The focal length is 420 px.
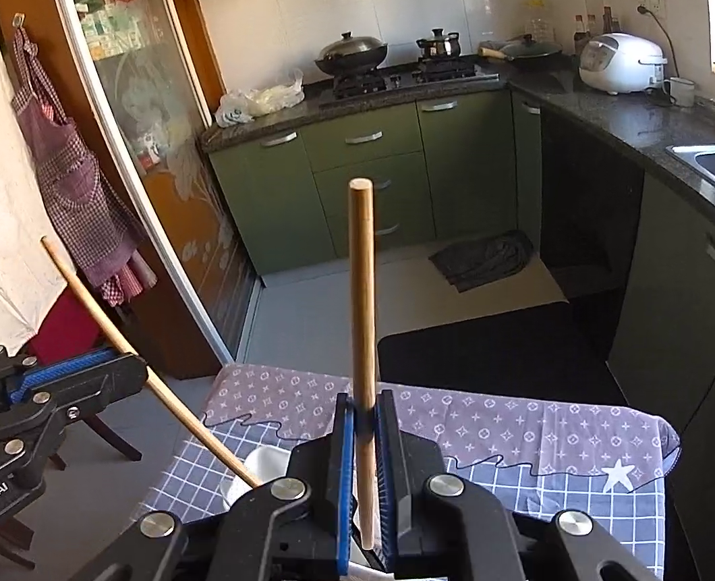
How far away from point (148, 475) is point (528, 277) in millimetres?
1726

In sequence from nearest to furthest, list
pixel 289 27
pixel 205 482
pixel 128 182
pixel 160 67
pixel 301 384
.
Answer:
1. pixel 205 482
2. pixel 301 384
3. pixel 128 182
4. pixel 160 67
5. pixel 289 27

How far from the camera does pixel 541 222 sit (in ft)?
5.06

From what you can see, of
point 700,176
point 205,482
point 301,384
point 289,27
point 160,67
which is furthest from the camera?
point 289,27

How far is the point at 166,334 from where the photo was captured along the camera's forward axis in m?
1.48

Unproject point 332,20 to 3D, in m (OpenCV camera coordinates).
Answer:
(-0.119, -1.318, 1.720)

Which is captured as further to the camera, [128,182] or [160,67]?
[160,67]

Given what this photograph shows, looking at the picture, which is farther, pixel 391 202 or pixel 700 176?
pixel 391 202

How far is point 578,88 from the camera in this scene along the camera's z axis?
120.0 cm

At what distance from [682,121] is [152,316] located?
6.213 ft

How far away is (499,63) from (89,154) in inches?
68.83

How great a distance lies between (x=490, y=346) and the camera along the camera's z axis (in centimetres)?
142.8

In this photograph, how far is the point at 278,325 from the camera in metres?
1.80

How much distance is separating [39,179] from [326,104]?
110.7cm

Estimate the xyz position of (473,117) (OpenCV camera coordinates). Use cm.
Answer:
(46.6, -70.1, 153.0)

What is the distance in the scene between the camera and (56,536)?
1.10 meters

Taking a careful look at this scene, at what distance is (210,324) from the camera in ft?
4.61

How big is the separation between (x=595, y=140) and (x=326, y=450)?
1.15 metres

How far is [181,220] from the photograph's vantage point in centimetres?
135.7

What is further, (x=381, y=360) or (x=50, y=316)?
(x=381, y=360)

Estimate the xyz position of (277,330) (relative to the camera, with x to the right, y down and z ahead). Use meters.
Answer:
(-0.346, 0.174, 1.777)

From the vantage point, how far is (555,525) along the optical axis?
64mm

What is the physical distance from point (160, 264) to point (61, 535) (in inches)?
46.00
